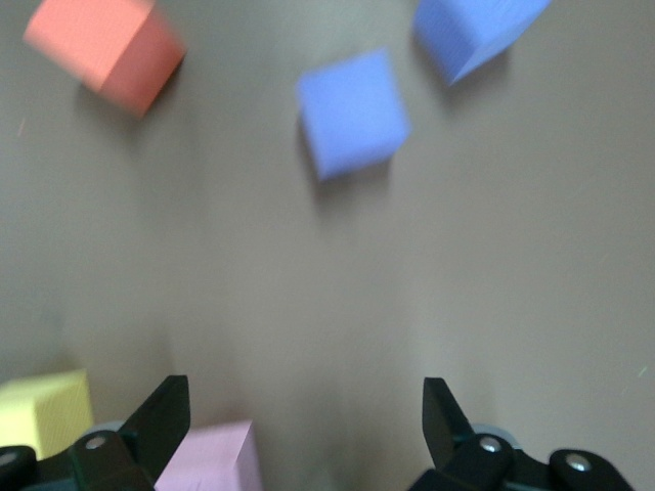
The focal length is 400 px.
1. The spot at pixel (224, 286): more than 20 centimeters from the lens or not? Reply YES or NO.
YES
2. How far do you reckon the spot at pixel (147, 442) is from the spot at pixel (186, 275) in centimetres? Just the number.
21.5
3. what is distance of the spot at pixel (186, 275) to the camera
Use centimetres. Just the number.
32.0
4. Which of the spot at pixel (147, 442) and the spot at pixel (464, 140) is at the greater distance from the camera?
spot at pixel (464, 140)
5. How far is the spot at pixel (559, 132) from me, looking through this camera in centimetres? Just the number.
32.4
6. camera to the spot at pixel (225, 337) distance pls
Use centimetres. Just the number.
32.2
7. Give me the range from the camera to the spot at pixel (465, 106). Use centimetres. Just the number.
32.2
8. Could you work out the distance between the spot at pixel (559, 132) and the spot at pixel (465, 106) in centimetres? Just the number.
8.1
